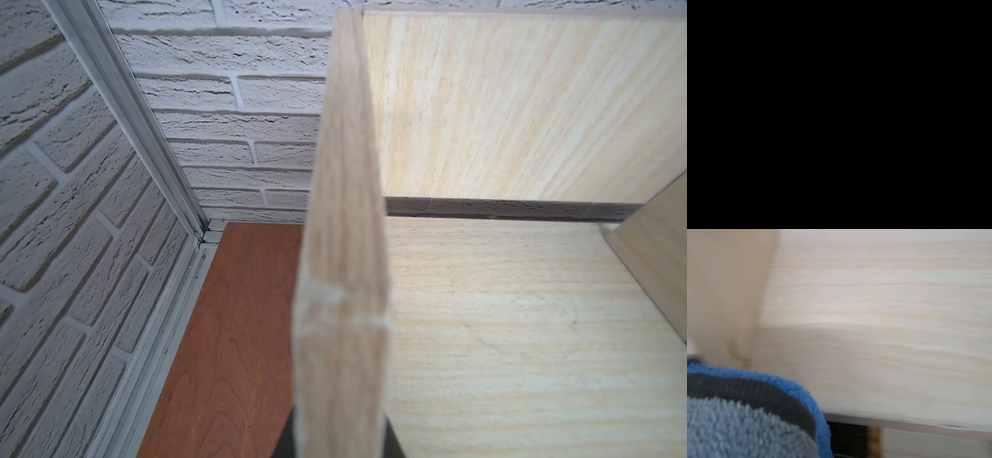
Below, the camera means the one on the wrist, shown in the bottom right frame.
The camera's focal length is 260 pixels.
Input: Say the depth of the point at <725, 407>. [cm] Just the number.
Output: 5.9
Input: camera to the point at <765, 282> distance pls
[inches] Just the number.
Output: 7.4
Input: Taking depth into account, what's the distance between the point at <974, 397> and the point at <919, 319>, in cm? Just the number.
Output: 5.2
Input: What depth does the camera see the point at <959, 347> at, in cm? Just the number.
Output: 17.1
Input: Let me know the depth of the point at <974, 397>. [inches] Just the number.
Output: 6.1
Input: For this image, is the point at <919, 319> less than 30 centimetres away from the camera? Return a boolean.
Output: True
